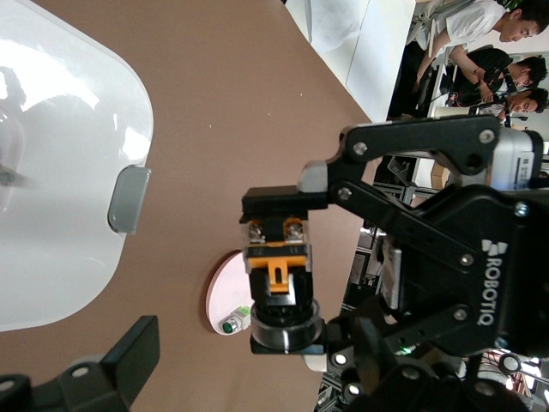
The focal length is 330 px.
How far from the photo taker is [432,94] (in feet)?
6.383

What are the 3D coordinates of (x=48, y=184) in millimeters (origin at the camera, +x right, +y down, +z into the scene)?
(-176, -20, 253)

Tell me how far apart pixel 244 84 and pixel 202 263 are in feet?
1.127

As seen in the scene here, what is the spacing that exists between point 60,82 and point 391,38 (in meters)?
1.198

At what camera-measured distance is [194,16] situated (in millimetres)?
504

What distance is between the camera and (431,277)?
173 mm

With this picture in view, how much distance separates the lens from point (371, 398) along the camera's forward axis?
0.289ft

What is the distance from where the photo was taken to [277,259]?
169 mm

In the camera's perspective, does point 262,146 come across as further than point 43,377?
Yes

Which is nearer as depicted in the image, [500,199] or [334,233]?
[500,199]

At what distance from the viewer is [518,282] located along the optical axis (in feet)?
0.541

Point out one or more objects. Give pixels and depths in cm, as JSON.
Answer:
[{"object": "held switch", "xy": [279, 275], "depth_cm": 17.3}]

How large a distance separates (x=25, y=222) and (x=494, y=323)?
1.029ft

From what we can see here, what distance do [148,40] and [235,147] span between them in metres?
0.234

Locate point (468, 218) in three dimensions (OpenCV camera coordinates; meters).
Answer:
(0.094, 0.004, 0.163)

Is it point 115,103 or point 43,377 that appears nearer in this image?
point 115,103

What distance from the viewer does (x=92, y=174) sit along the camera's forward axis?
27.8 cm

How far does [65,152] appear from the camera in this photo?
0.258m
